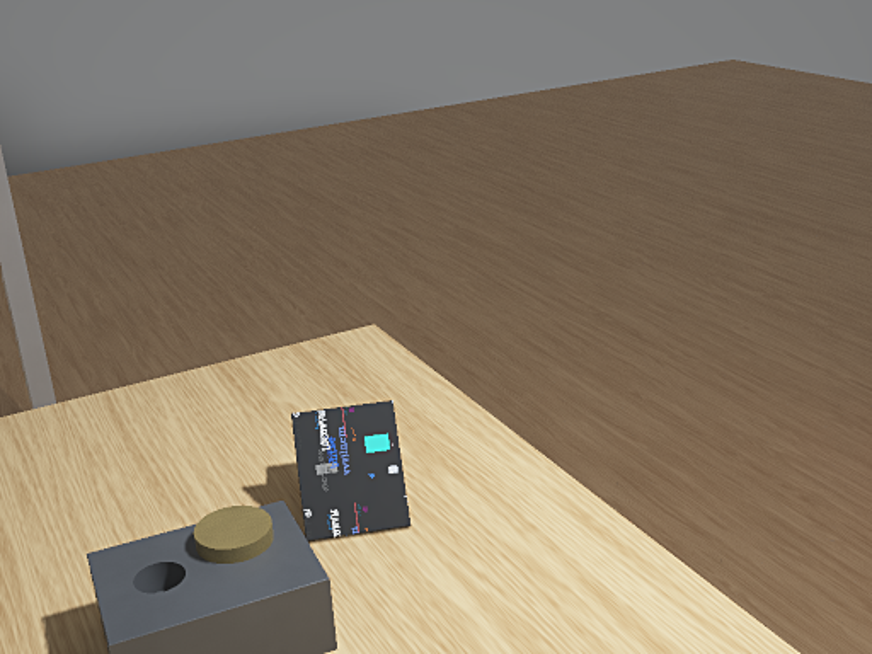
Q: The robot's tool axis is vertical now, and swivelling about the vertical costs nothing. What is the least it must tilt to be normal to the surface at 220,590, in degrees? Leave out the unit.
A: 0
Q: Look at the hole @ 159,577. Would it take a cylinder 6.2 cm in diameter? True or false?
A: False.
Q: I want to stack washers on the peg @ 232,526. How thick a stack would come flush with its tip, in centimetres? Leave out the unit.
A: 1.0
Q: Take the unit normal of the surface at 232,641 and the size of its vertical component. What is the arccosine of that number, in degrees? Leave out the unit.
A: 90
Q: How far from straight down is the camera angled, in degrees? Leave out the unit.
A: 67
